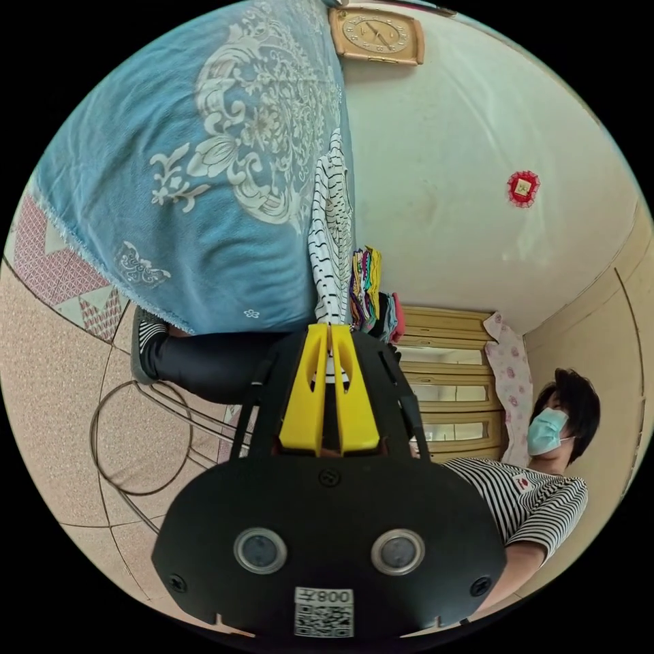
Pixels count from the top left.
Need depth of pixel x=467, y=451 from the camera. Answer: Roughly 176.0 centimeters.
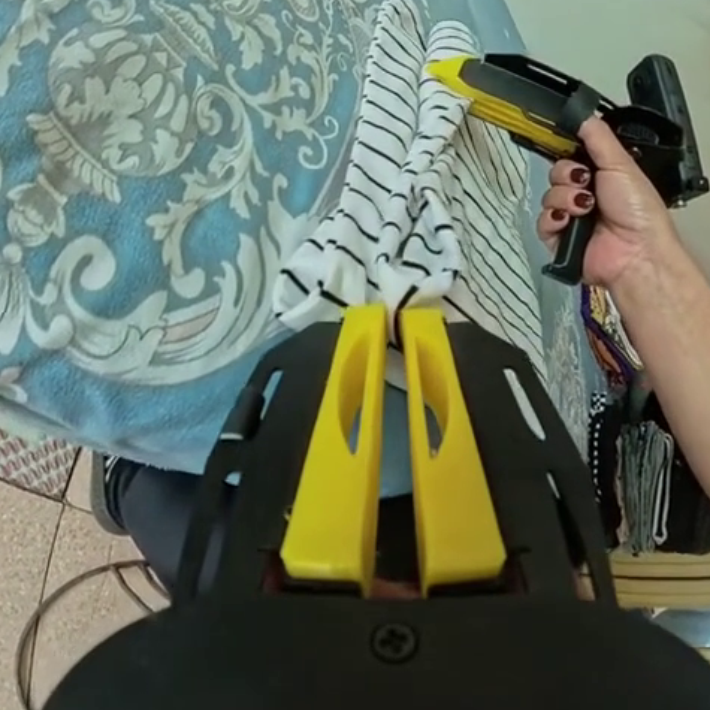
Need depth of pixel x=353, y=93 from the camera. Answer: Roughly 34.5 centimeters.
